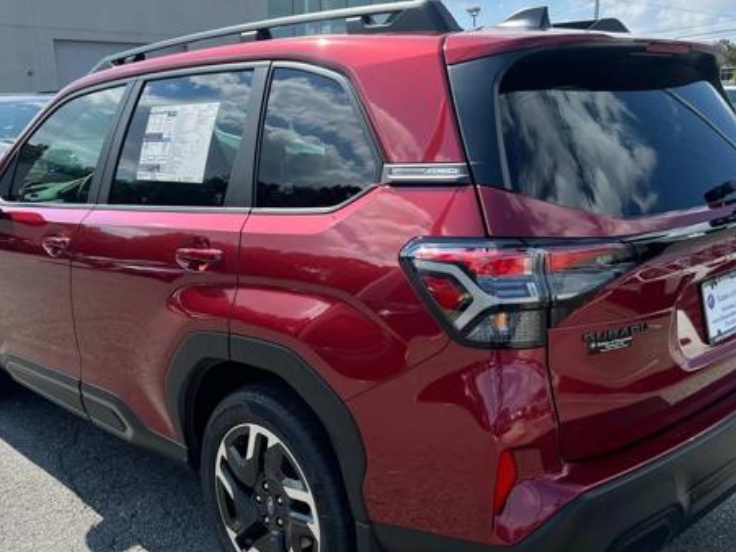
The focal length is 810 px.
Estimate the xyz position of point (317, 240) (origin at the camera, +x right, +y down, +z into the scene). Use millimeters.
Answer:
(-144, -100, 2327)

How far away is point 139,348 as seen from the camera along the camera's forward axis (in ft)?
10.0

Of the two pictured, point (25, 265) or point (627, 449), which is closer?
point (627, 449)

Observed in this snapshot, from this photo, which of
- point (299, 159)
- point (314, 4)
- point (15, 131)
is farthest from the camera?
point (314, 4)

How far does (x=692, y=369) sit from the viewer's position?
2.31m

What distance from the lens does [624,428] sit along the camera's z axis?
214 centimetres

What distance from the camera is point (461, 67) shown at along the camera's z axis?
7.20ft

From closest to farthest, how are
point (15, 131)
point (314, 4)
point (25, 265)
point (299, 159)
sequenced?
point (299, 159), point (25, 265), point (15, 131), point (314, 4)

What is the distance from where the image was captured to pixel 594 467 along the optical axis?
2.08 metres

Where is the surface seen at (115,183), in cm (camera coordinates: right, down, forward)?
(-101, -37, 327)

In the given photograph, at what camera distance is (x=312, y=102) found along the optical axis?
2.55 meters

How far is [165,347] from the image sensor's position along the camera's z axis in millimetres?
2918

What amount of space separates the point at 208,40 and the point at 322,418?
5.78ft

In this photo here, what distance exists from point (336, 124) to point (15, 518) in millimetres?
2290

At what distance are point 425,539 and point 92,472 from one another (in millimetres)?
2244

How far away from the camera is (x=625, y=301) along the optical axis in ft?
6.79

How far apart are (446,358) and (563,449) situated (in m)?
0.38

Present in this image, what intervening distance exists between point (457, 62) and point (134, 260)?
1.45 meters

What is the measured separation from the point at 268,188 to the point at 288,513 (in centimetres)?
105

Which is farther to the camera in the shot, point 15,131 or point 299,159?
point 15,131

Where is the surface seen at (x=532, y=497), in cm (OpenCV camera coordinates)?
(41, 55, 202)

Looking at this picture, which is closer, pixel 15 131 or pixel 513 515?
pixel 513 515

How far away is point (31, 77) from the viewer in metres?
38.7
